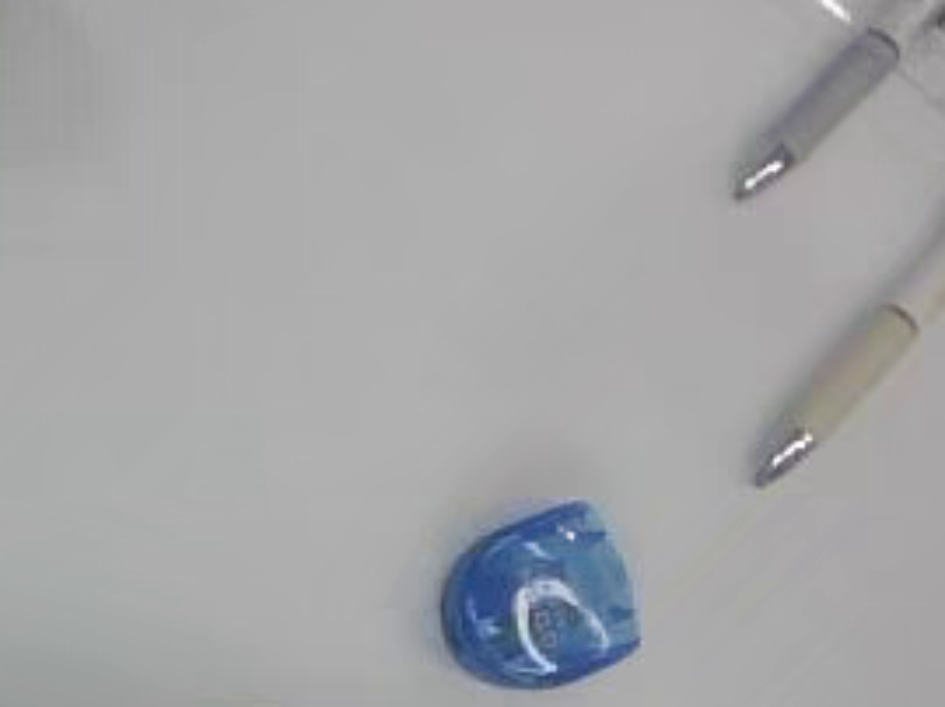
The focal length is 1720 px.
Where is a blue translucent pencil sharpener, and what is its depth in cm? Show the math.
Pixel: (540, 607)
Opposite edges: (450, 637), (624, 572)
Apparent size = sqrt((624 - 450)^2 + (637 - 572)^2) = 186 px
Actual size: about 4.0 cm
Depth = focal length * actual size / apparent size = 1720 * 4.0 / 186 = 37.0 cm
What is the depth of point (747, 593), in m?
0.40
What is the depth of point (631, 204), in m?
0.41
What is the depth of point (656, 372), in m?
0.40
